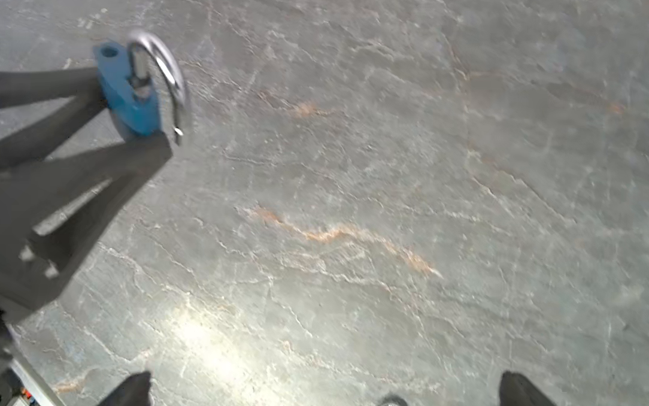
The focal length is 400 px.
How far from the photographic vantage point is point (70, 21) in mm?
434

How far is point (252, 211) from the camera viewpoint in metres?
0.379

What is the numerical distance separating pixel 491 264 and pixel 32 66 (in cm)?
51.0

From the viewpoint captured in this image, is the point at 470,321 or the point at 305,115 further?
the point at 305,115

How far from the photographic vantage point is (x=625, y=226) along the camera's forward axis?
330 mm

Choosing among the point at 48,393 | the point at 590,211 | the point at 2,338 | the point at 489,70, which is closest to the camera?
the point at 2,338

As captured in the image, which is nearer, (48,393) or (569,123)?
(569,123)

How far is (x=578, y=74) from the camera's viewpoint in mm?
346

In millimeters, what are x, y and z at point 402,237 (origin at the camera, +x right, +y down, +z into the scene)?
(68, 27, 356)

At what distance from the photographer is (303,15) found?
15.41 inches

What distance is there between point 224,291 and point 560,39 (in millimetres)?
370

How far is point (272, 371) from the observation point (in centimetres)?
36.3

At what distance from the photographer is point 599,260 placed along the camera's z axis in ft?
1.085

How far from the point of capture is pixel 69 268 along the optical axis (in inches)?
6.76

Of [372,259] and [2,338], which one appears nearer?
[2,338]

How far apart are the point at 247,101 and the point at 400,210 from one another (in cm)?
17.8

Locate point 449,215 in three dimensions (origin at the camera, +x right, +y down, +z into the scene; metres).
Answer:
(0.108, 0.009, 0.352)

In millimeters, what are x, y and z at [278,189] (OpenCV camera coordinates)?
(-42, -13, 378)

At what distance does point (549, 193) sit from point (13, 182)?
359 mm

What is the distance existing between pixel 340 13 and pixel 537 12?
182 millimetres

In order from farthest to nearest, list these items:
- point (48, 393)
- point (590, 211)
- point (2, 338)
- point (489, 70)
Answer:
point (48, 393)
point (489, 70)
point (590, 211)
point (2, 338)

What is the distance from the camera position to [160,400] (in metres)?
0.376

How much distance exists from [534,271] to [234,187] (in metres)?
0.271
